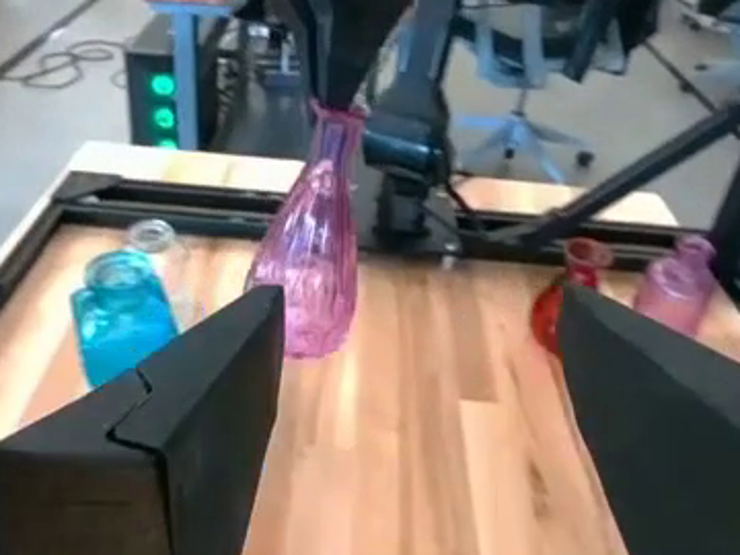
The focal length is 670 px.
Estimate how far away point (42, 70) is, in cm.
316.6
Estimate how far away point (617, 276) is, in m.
0.737
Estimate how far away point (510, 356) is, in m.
0.612
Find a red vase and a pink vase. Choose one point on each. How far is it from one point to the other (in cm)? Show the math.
Red vase: pixel (586, 255), depth ≈ 59.6 cm
Pink vase: pixel (675, 297), depth ≈ 57.8 cm
Difference in the image plane ≈ 8.0 cm
Depth difference = 59.6 − 57.8 = 1.8 cm
Straight-line distance = √(difference in the image plane² + depth difference²) = √(8.0² + 1.8²) = 8.2 cm
